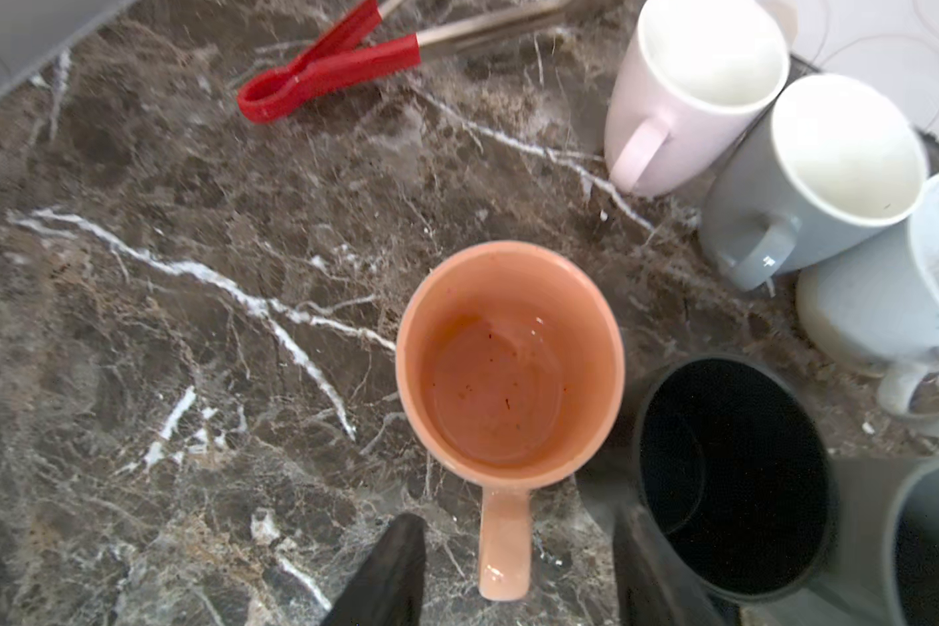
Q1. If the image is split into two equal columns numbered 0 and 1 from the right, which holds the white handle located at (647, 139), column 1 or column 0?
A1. column 0

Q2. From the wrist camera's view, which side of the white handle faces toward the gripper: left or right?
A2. left

